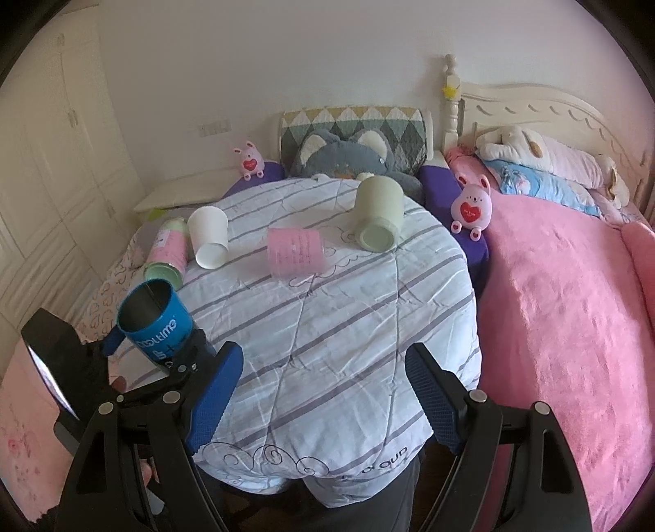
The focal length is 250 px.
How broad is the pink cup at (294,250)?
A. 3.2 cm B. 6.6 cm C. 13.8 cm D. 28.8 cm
B.

